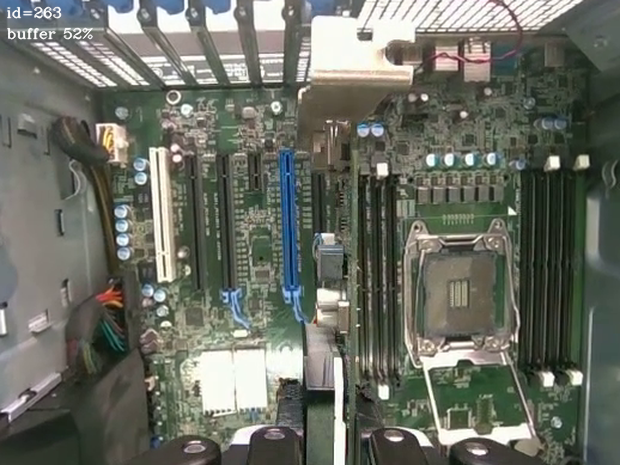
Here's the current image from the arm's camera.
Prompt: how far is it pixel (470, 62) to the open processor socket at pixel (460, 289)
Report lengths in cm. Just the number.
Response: 14.7

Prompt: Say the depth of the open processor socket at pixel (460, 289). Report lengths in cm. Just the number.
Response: 32.6

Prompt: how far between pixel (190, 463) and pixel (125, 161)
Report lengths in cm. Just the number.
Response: 25.1

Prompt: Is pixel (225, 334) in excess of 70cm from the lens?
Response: No.

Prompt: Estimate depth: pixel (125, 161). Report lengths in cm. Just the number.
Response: 30.3

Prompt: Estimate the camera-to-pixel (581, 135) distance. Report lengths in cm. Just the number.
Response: 32.6

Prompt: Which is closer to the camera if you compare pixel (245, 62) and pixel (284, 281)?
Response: pixel (245, 62)

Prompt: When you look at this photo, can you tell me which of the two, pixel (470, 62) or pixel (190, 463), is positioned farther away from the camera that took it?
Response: pixel (470, 62)

